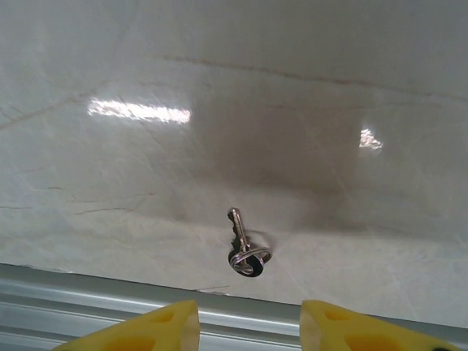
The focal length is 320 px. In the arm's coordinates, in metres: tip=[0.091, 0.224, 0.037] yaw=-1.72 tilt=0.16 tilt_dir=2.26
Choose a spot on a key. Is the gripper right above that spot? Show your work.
Key: at (244, 241)
Going straight down, the gripper lands at: (255, 253)
Offset right in the picture ≈ -0.004 m
Offset up in the picture ≈ 0.004 m
Picture right, in the arm's axes = (cos(yaw), sin(yaw)) = (cos(-1.72), sin(-1.72)) = (-0.149, -0.989)
Picture up, in the arm's axes = (-sin(yaw), cos(yaw)) = (0.989, -0.149)
Move = offset right × picture right + offset up × picture up = -0.004 × (-0.149, -0.989) + 0.004 × (0.989, -0.149) = (0.005, 0.003) m
Target = tip + move = (0.091, 0.224) + (0.005, 0.003) = (0.096, 0.227) m
Length of the move = √(0.005² + 0.003²) = 0.006 m
Lined up (within 0.02 m)? 0.006 < 0.02, so yes
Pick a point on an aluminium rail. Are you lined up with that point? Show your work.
Aluminium rail: at (84, 293)
Going straight down, the gripper lands at: (255, 253)
Offset right in the picture ≈ -0.077 m
Offset up in the picture ≈ -0.034 m
Picture right, in the arm's axes = (cos(yaw), sin(yaw)) = (cos(-1.72), sin(-1.72)) = (-0.149, -0.989)
Picture up, in the arm's axes = (-sin(yaw), cos(yaw)) = (0.989, -0.149)
Move = offset right × picture right + offset up × picture up = -0.077 × (-0.149, -0.989) + (-0.034) × (0.989, -0.149) = (-0.022, 0.081) m
Target = tip + move = (0.091, 0.224) + (-0.022, 0.081) = (0.069, 0.305) m
Length of the move = √((-0.022)² + 0.081²) = 0.084 m
Lined up (within 0.02 m)? 0.084 ≥ 0.02, so no
